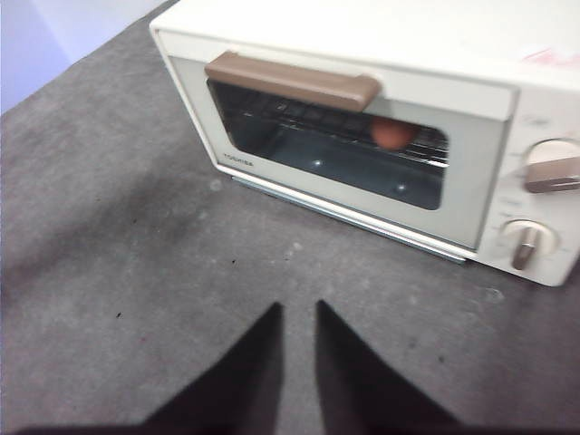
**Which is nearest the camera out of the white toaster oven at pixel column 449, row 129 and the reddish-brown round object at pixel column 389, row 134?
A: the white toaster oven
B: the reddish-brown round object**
A: the white toaster oven

